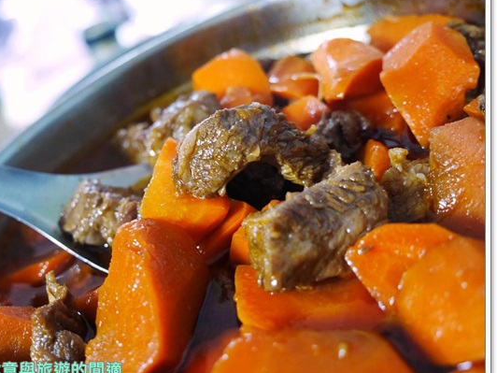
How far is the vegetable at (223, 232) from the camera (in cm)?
26.2
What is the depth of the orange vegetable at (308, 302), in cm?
22.0
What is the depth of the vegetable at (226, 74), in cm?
30.8
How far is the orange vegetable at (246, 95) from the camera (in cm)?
31.2
